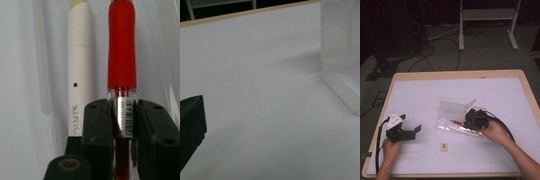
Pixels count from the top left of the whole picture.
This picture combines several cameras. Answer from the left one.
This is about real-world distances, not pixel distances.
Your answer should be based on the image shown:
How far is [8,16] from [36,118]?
61 mm

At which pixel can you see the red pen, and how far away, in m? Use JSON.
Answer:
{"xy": [121, 40], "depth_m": 0.092}

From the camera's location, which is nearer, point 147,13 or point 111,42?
point 111,42

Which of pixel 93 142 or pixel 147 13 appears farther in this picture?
pixel 147 13

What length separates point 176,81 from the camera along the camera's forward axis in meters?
0.146

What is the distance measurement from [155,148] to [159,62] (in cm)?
8.8

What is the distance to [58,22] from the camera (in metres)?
0.153

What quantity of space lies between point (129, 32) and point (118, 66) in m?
0.013

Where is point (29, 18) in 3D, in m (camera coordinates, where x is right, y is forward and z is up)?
(-0.034, 0.154, 0.040)

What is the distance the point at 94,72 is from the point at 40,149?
49mm

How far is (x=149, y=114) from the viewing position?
84 millimetres

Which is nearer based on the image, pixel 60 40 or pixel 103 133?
pixel 103 133

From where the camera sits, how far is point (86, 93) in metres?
0.130

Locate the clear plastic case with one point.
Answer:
[46, 27]

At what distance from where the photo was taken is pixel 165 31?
154mm

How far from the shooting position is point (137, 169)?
3.27 inches

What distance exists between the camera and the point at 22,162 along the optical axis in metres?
0.132

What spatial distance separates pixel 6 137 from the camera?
13.6 cm

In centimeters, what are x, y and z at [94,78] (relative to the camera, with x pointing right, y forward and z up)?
(0.3, 14.5, 0.6)
